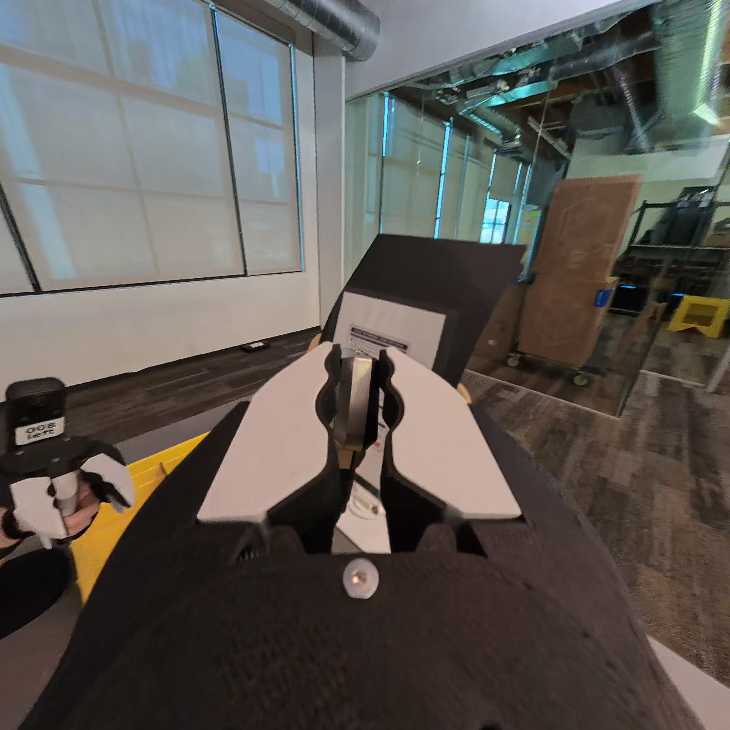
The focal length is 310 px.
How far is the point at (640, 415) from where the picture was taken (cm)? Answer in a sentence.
The range from the camera to the point at (640, 415) is 236 centimeters.
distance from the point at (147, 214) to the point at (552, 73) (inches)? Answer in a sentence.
A straight line from the point at (147, 214) to the point at (552, 73) would be 162 inches long.
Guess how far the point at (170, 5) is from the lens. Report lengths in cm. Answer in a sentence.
The point at (170, 5) sits 223 centimeters from the camera.
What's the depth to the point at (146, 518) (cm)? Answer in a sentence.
The range from the camera to the point at (146, 518) is 6 centimeters.
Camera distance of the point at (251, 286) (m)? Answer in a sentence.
From the lens, the point at (251, 286) is about 3.21 meters away.
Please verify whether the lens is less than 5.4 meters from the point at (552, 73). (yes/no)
Yes
